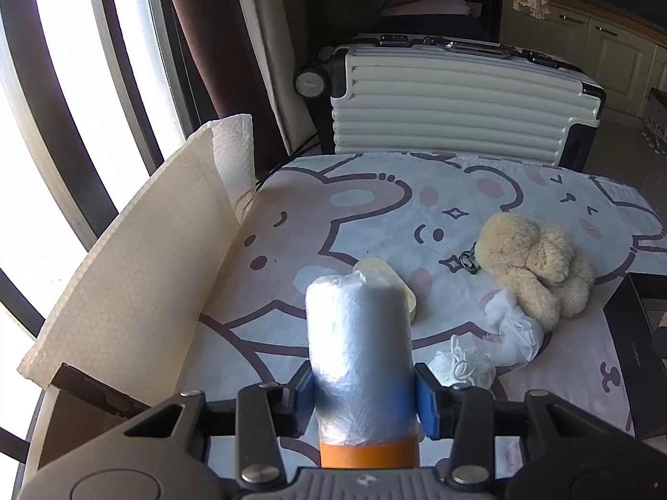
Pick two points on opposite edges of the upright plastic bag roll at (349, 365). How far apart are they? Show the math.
Real size ≈ 3.9 cm
Edges: (311, 367), (413, 362)
Size in the image = sqrt((413 - 311)^2 + (367 - 362)^2) = 102 px
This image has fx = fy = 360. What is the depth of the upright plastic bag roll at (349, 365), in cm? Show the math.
Distance from the camera = focal length * real size / size in the image = 360 * 3.9 / 102 = 13.8 cm
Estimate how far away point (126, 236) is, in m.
0.313
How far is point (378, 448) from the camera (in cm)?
12.3
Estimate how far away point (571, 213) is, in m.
0.498
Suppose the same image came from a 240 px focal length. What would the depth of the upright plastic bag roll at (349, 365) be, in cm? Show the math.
Distance from the camera = focal length * real size / size in the image = 240 * 3.9 / 102 = 9.2 cm
